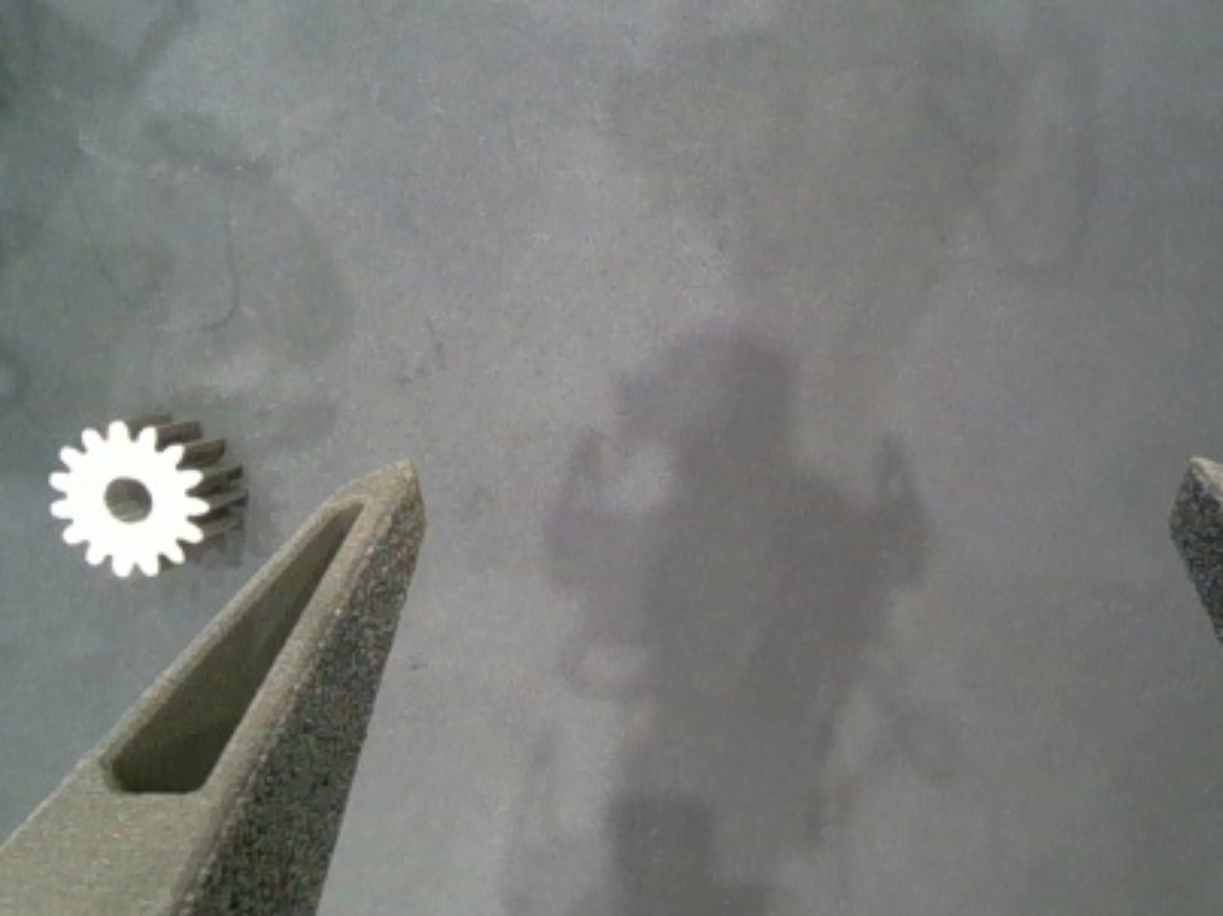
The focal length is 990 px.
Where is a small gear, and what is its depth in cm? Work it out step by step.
Location: (153, 486)
Endpoints: (107, 434), (184, 550)
Span in the image = sqrt((184 - 107)^2 + (550 - 434)^2) = 139 px
Real span ≈ 4.3 cm
Distance from the camera = focal length * real span / span in the image = 990 * 4.3 / 139 = 30.6 cm
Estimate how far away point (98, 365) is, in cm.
33.8
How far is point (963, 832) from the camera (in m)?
0.376
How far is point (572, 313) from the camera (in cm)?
33.6
